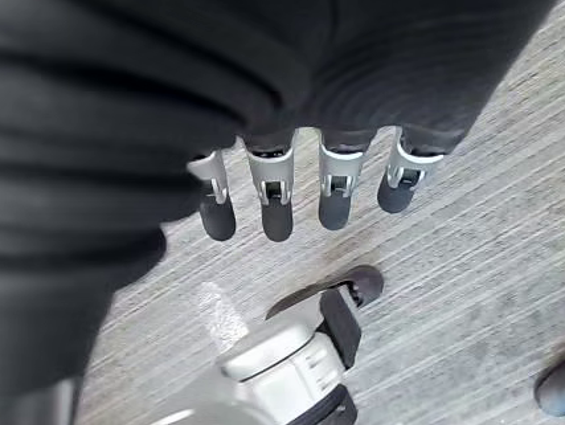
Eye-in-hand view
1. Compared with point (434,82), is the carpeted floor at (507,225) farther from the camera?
Yes
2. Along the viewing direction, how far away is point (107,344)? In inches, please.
24.0 in
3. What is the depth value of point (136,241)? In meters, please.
0.061 m
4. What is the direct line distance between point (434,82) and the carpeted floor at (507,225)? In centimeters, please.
51.5 cm
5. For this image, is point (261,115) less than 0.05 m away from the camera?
No
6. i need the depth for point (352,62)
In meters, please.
0.080 m
